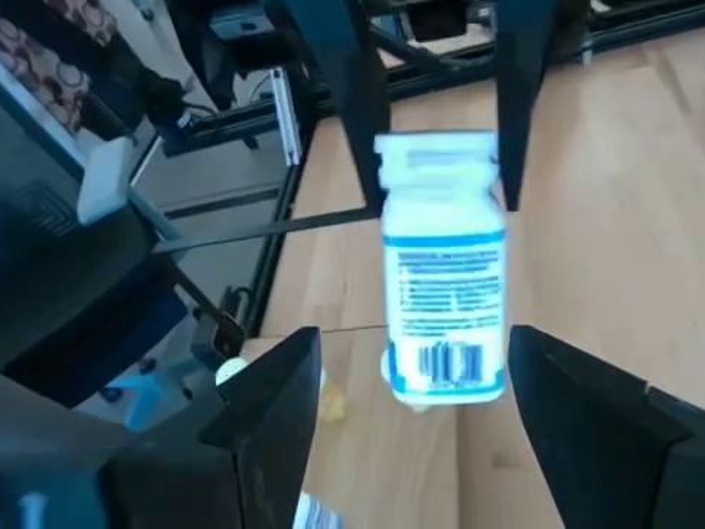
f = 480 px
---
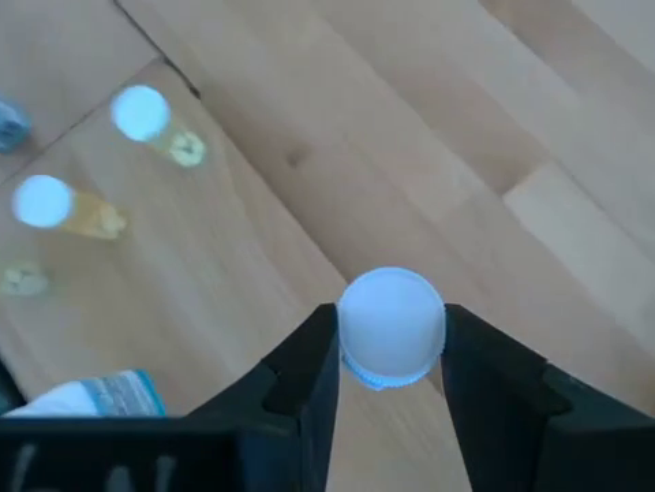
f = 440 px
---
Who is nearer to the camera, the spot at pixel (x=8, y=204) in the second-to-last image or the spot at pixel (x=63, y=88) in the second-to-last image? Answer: spot at pixel (x=8, y=204) in the second-to-last image
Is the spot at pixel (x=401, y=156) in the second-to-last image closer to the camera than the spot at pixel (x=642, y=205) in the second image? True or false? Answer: True.
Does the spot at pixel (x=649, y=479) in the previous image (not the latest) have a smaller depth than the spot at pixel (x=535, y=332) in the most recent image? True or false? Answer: True.
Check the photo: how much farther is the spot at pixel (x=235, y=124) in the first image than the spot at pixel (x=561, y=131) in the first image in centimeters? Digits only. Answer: 26.4
